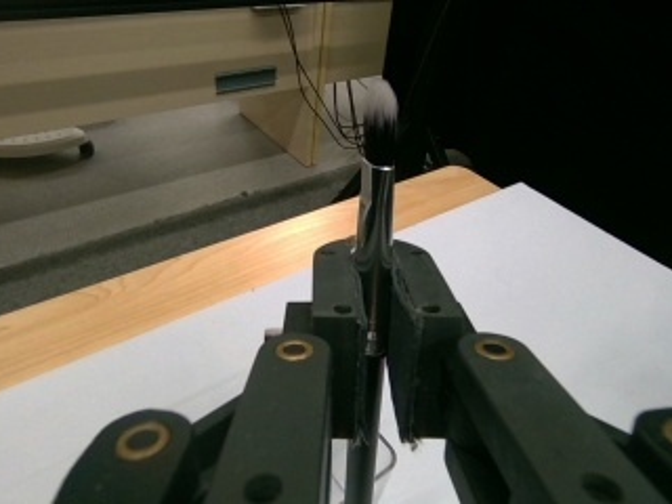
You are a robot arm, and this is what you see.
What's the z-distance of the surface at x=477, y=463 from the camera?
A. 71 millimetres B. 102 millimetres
A
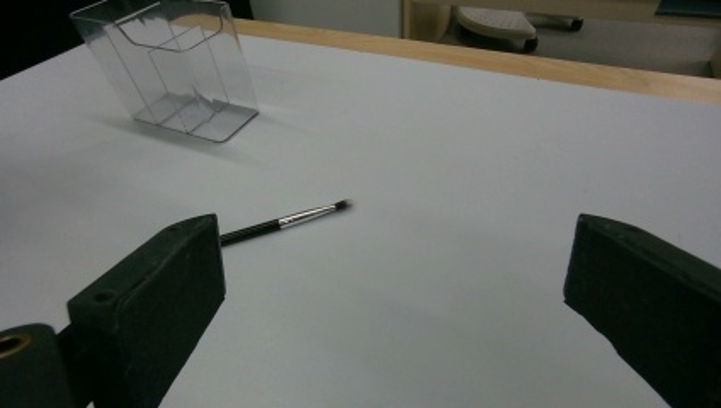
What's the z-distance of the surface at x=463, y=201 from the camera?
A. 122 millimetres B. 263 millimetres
B
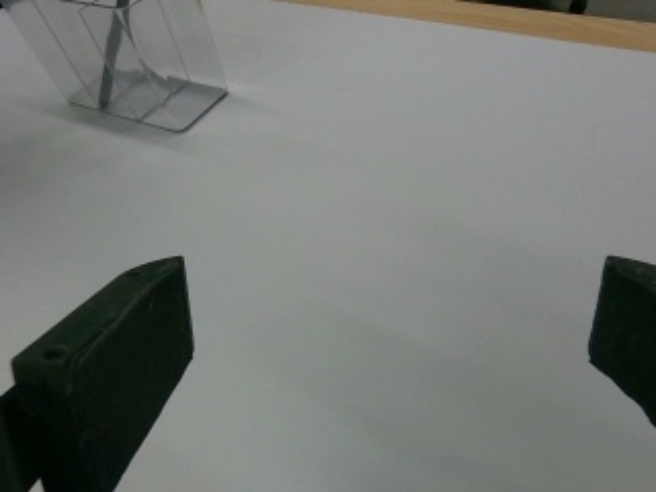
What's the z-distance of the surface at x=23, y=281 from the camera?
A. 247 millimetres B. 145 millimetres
A
